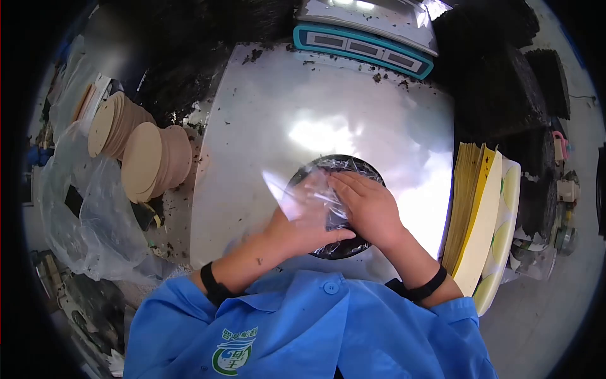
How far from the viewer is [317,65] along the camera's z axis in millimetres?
368

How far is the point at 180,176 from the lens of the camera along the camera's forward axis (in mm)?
366

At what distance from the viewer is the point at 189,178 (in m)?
0.382

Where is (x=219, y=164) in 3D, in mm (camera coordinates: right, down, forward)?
(-202, -52, 367)

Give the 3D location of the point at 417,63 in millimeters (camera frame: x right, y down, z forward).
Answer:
(234, -295, 336)

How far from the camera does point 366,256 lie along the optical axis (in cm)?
46.2

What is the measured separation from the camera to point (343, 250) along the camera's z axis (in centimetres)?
31.8

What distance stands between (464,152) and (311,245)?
415 millimetres

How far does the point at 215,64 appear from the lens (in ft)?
1.211

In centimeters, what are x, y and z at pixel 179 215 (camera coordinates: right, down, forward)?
(-33.1, 6.1, 38.0)

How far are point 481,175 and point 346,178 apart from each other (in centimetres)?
33.1

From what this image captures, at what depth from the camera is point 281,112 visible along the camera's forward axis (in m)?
0.373

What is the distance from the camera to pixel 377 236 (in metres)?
0.270

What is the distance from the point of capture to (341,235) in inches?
11.08

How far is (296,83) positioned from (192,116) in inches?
10.42

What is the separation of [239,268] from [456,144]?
524 mm

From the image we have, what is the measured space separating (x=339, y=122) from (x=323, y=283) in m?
0.301
